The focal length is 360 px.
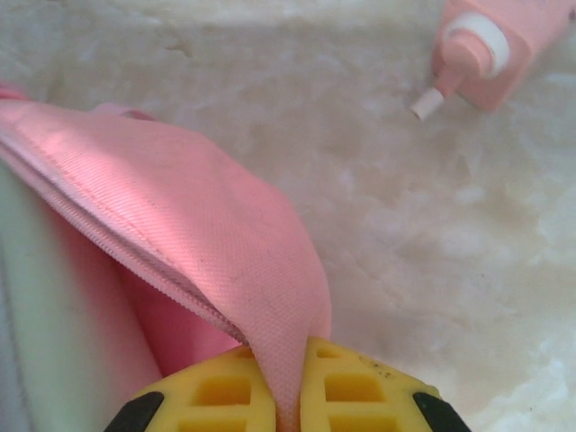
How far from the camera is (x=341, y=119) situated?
25.6cm

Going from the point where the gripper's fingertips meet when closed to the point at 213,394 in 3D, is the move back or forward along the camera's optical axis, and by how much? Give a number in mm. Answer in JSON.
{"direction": "back", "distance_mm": 23}

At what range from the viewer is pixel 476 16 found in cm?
16.7

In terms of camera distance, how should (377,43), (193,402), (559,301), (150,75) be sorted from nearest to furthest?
1. (193,402)
2. (559,301)
3. (377,43)
4. (150,75)

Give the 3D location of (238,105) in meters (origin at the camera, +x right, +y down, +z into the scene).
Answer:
(-0.039, -0.090, 0.278)

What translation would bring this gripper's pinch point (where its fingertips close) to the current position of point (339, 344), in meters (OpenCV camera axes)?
(0.034, 0.047, 0.141)

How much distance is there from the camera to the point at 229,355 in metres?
0.077

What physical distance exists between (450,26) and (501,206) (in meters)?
0.113

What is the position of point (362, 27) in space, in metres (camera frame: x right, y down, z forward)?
(0.055, -0.144, 0.263)

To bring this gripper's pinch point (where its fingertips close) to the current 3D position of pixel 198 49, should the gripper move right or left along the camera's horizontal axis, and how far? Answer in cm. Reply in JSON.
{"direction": "left", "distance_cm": 7.6}

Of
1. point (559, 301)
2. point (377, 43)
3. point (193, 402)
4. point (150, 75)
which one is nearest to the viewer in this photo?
point (193, 402)

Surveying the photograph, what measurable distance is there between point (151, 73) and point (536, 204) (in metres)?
0.309

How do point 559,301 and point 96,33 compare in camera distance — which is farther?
point 96,33

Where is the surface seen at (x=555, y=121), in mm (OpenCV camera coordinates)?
(170, -62, 222)

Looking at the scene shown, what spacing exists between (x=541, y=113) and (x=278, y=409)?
0.831 feet

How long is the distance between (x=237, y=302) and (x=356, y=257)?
17.5cm

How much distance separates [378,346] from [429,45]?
0.211 meters

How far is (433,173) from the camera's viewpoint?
0.236 meters

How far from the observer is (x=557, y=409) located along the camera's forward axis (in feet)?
0.659

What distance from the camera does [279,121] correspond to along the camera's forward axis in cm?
26.8

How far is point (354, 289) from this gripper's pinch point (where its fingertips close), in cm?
15.1

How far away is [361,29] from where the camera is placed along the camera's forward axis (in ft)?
0.863

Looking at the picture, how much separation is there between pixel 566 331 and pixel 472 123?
13.9cm

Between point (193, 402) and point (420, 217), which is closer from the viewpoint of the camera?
point (193, 402)

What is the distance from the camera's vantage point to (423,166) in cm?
23.8

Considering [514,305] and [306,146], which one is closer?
[514,305]

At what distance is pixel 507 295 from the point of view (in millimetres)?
215
